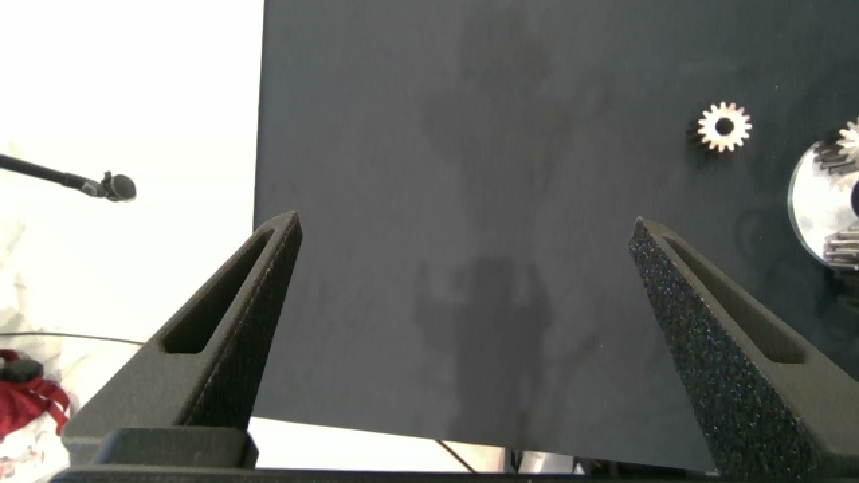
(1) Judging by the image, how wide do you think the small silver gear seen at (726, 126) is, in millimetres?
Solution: 40 mm
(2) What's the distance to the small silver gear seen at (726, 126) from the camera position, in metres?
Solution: 0.375 m
